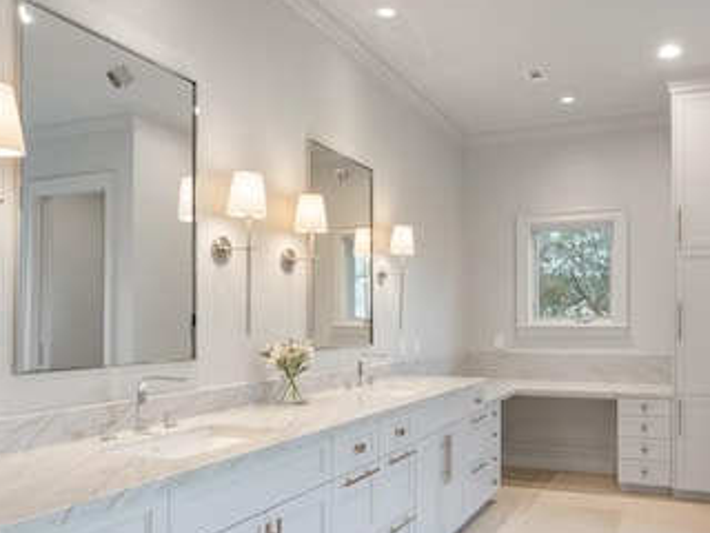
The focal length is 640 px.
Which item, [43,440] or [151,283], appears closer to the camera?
[43,440]

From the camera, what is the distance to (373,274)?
4.01 metres

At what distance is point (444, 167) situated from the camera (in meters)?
5.20

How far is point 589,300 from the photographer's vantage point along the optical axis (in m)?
5.08

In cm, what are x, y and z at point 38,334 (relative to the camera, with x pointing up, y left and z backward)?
(-21, 92, -204)

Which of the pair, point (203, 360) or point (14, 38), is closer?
point (14, 38)

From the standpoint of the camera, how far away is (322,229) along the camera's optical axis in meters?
3.23

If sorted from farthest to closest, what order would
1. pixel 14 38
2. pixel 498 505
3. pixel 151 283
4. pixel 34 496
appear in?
1. pixel 498 505
2. pixel 151 283
3. pixel 14 38
4. pixel 34 496

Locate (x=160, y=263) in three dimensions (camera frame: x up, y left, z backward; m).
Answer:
(0.00, 0.70, -2.50)

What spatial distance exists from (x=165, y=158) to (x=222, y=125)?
0.38 m

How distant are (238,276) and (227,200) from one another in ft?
1.06

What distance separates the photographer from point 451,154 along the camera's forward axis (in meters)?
5.34

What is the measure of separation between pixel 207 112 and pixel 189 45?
0.25 m

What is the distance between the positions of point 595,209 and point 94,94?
3.89m

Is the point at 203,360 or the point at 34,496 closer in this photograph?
the point at 34,496

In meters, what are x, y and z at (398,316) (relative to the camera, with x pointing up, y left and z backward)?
(-0.35, -0.31, -4.30)

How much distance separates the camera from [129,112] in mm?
2420

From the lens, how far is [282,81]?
3.24 m

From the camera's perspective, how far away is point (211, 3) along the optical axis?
2.82 meters

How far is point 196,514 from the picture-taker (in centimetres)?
168

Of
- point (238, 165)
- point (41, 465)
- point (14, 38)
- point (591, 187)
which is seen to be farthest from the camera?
point (591, 187)

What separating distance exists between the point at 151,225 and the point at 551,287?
3.69 m

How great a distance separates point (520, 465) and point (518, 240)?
1902 mm
